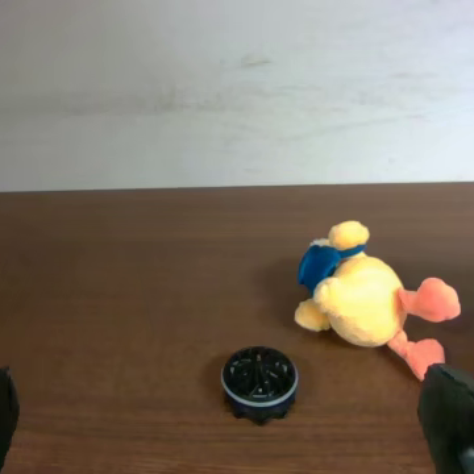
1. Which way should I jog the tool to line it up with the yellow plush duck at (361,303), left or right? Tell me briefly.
The yellow plush duck at (361,303)? right.
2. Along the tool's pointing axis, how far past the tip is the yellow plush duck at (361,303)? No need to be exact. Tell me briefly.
The yellow plush duck at (361,303): 0.18 m.
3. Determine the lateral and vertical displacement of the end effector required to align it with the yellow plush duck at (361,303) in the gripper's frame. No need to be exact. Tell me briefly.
Move 0.10 m right and 0.10 m down.
